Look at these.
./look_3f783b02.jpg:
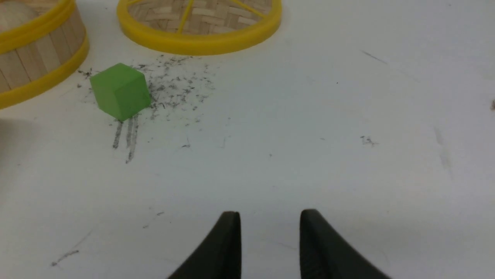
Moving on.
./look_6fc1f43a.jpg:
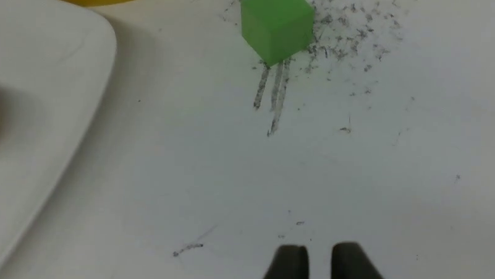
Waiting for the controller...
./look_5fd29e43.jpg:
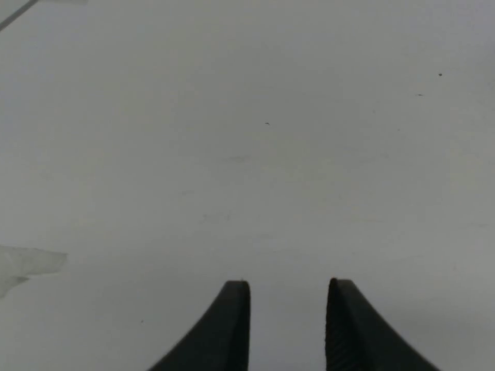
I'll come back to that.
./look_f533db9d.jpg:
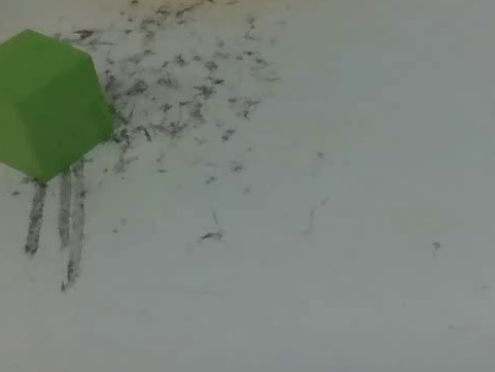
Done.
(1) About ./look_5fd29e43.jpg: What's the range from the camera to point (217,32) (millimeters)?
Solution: Approximately 471 mm.
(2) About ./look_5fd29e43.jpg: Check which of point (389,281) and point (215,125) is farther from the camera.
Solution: point (215,125)
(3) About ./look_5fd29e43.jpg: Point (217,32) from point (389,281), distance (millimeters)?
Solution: Roughly 319 mm.
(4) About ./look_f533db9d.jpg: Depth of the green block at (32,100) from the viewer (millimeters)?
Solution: 316 mm or so.
